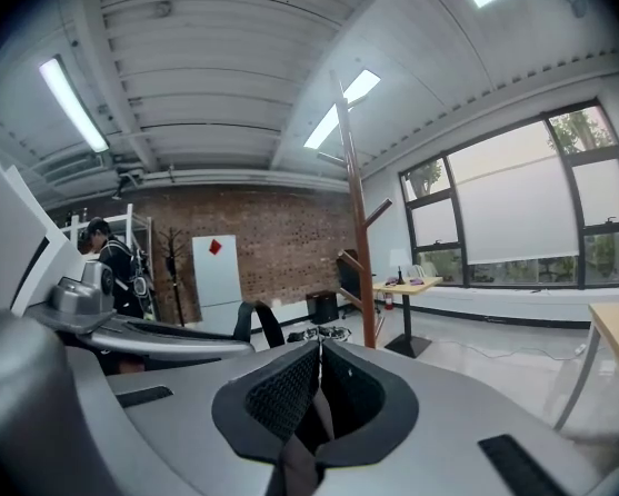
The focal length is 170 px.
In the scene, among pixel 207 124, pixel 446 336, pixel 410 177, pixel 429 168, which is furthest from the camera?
pixel 410 177

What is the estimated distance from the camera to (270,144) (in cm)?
230.7

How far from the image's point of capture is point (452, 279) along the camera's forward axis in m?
2.080

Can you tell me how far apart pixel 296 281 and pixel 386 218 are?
201.4 cm

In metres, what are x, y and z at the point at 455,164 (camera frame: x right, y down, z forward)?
(2.153, -1.323, 1.889)

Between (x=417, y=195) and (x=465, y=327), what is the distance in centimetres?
219.0

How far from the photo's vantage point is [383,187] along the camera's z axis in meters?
2.909

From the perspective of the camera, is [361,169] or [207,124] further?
[361,169]

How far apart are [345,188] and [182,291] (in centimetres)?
337.1

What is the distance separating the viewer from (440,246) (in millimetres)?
2229

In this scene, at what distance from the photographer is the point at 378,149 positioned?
2565 mm

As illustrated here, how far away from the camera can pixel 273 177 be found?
2568mm

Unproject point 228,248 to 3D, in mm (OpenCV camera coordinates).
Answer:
(-983, -3, 1941)

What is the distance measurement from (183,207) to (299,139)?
200.8 cm

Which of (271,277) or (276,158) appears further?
(271,277)

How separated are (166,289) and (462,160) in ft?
15.670

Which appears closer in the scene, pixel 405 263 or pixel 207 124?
pixel 405 263

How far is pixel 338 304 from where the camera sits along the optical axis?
3.004 m

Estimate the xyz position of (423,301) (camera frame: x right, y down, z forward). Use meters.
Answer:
(1.829, 0.843, 2.252)

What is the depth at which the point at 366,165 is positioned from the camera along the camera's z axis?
10.024 feet

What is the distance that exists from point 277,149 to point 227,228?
139.5 centimetres

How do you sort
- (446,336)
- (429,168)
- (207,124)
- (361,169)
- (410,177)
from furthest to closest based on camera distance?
(361,169) → (410,177) → (429,168) → (207,124) → (446,336)

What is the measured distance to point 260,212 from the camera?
2.780m
